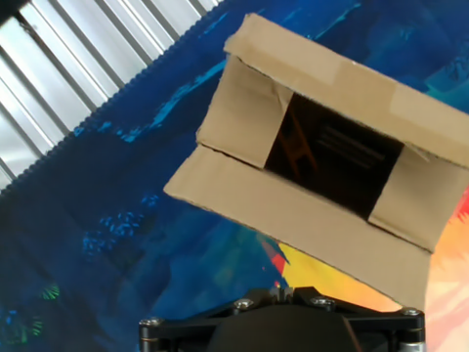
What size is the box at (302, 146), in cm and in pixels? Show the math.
Real span ≈ 20.5 cm
Opposite edges: (211, 104), (450, 216)
Span in the image = sqrt((450 - 211)^2 + (216 - 104)^2) = 264 px
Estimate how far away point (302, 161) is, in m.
0.46
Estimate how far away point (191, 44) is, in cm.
47.8
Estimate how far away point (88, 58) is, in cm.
48.2
